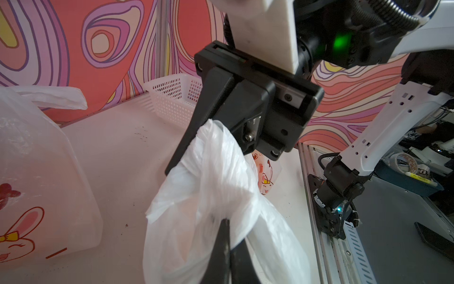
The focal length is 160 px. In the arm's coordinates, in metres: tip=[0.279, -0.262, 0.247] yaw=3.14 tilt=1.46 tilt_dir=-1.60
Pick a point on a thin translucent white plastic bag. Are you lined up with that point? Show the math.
Thin translucent white plastic bag: pixel (51, 221)
Where the gripper would land if it went straight down: (228, 229)
Gap right in the image: about -0.203 m
Gap up in the image: about 0.073 m
Image right, in the arm's axes = (cos(yaw), sin(yaw)) = (cos(3.14), sin(3.14)) = (-1.000, 0.002)
Image up, in the arm's axes = (-sin(yaw), cos(yaw)) = (-0.002, -1.000)
Move = gap right * image right + gap up * image up = -0.203 * (-1.000, 0.002) + 0.073 * (-0.002, -1.000) = (0.203, -0.073) m
New position = tip + move = (0.279, -0.262) + (0.203, -0.073) = (0.482, -0.335) m
Distance to move = sqrt(0.203^2 + (-0.073)^2) = 0.216 m
Lined up (within 0.02 m)? 0.216 >= 0.02, so no
